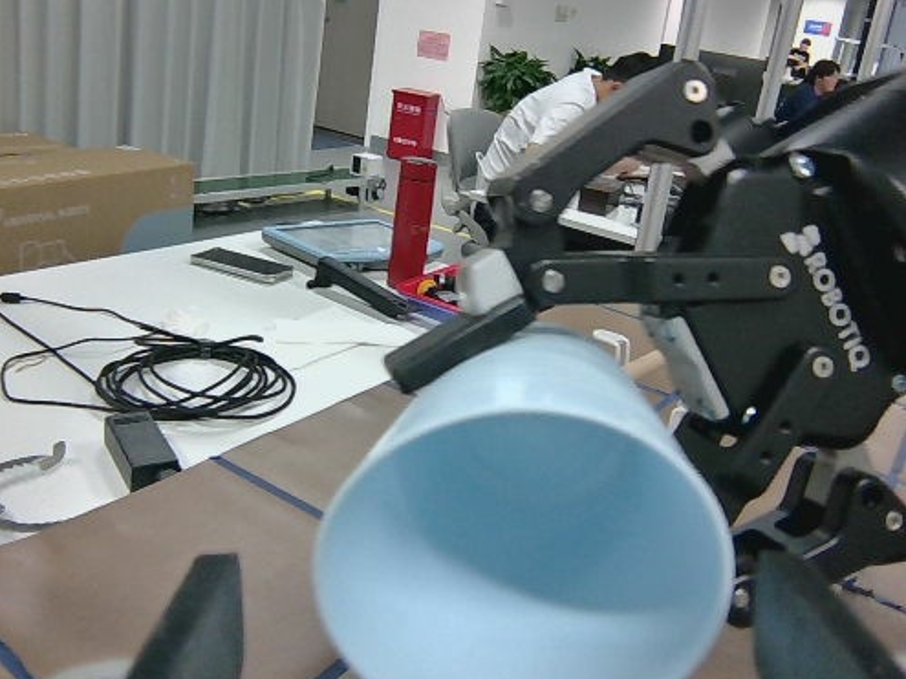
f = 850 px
**Question:** tcp to the blue cup at (524, 546) along the approach axis, how far
**Answer:** Around 0.066 metres forward.

**Question:** For alignment with the blue cup at (524, 546), what lateral step should the arm take?
**Answer:** 0.010 metres right to line up with the blue cup at (524, 546).

